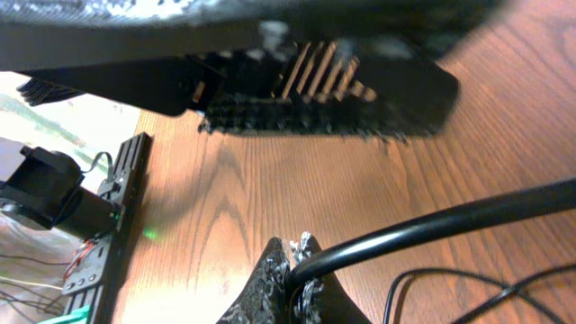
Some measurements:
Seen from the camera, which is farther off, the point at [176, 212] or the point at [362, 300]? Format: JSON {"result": "point at [176, 212]"}
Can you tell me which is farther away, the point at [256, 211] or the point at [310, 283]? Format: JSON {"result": "point at [256, 211]"}
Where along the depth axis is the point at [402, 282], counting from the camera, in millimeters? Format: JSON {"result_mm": 255}
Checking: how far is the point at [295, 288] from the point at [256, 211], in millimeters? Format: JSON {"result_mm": 308}
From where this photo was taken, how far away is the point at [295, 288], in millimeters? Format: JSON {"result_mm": 65}
